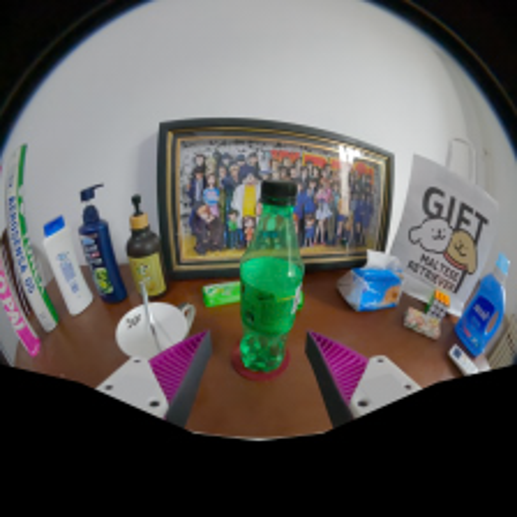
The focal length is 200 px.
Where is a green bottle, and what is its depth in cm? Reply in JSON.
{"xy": [271, 266], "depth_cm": 17.1}
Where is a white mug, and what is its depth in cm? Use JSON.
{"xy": [132, 335], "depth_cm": 20.9}
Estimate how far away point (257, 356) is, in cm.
23.4
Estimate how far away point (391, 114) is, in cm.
42.2
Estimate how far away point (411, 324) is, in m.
0.316
